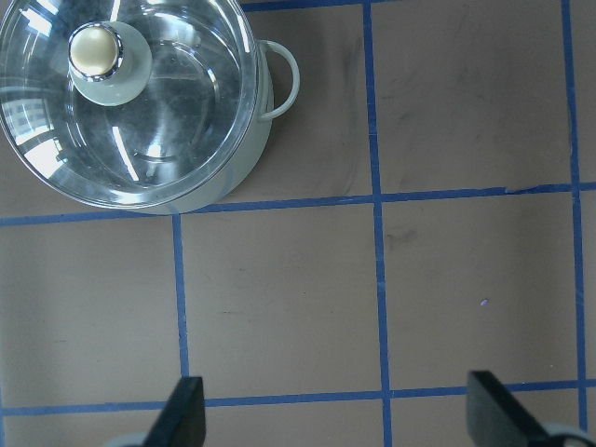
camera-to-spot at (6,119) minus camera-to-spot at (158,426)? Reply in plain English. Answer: The depth of the spot at (6,119) exceeds that of the spot at (158,426) by 0.269 metres.
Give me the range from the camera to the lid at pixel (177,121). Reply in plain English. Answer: Looking through the camera, the lid at pixel (177,121) is about 0.452 metres away.
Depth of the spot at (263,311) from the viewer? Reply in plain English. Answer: From where the picture was taken, the spot at (263,311) is about 0.522 metres away.
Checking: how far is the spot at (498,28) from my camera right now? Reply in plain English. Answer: The spot at (498,28) sits 0.506 metres from the camera.
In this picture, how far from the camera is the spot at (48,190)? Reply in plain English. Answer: Relative to the camera, the spot at (48,190) sits at a depth of 0.523 metres.
